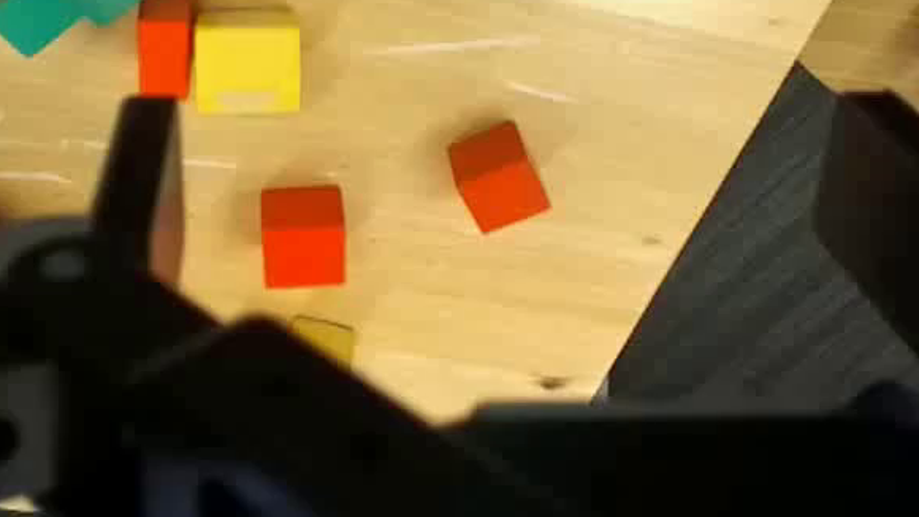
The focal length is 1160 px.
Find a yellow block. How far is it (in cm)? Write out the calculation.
Pixel: (244, 38)
Edge pixels: (194, 61), (300, 61)
Apparent size = 300 − 194 = 106 px
True size ≈ 4.1 cm
Depth = focal length × true size ÷ apparent size = 1160 × 4.1 ÷ 106 = 44.9 cm
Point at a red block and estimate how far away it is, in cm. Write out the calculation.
Pixel: (301, 208)
Edge pixels: (301, 188), (306, 286)
Apparent size = √((306 − 301)² + (286 − 188)²) = 98 px
True size ≈ 4.3 cm
Depth = focal length × true size ÷ apparent size = 1160 × 4.3 ÷ 98 = 50.9 cm
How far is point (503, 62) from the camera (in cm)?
49.2
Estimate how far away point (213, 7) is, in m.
0.47
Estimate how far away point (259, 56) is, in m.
0.45
